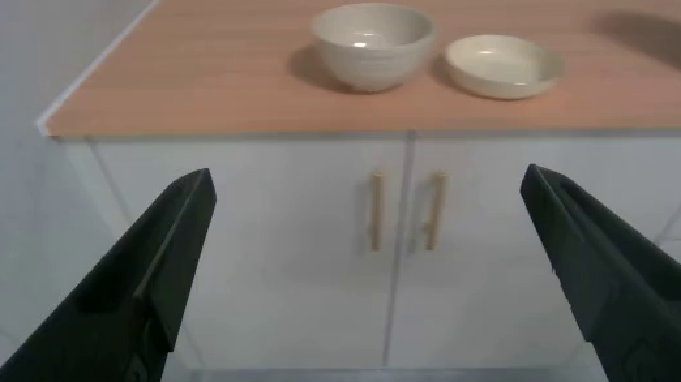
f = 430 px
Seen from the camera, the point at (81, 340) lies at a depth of 7.1 cm.
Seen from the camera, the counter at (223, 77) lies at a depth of 53.6 cm.
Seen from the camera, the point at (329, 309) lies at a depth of 76.5 cm.
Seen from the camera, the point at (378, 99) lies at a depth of 48.9 cm.
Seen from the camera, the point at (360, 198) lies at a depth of 56.8 cm.
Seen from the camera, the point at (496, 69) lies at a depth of 55.1 cm.
